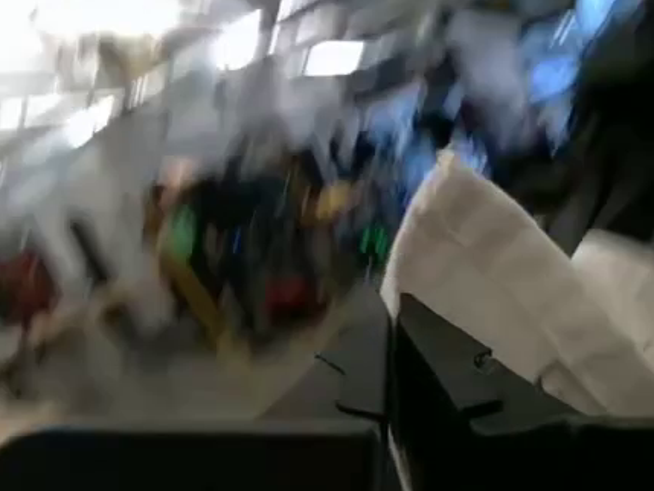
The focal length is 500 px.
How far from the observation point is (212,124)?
4.585 metres

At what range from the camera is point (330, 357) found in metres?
0.076

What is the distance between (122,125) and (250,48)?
135.9 centimetres

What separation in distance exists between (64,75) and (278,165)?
191.6 cm

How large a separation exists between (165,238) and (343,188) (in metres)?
1.726

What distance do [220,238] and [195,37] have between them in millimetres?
1843

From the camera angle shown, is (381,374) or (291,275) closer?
(381,374)

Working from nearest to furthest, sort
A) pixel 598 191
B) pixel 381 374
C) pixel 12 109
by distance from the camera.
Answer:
pixel 381 374 < pixel 598 191 < pixel 12 109

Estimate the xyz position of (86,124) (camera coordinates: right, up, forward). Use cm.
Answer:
(-208.2, 104.8, 430.0)

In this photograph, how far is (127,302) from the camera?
14.865 feet

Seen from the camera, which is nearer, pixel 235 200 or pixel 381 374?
pixel 381 374

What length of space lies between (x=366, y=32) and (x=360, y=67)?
332mm

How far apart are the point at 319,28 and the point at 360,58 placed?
1.567ft

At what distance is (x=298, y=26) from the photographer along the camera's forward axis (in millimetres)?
4616

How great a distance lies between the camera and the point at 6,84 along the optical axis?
3.938 metres

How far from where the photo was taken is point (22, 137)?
4.110 metres

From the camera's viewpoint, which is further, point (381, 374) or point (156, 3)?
point (156, 3)

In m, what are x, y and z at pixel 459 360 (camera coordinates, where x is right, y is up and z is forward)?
(0.020, -0.017, 0.074)

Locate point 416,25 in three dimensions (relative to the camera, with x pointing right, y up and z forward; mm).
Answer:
(857, 2099, 4643)

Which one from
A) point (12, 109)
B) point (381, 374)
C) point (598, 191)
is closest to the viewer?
point (381, 374)

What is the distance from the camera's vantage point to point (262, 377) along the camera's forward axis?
4.133 m

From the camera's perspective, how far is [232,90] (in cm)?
459.5

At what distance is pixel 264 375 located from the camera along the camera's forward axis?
4155 mm
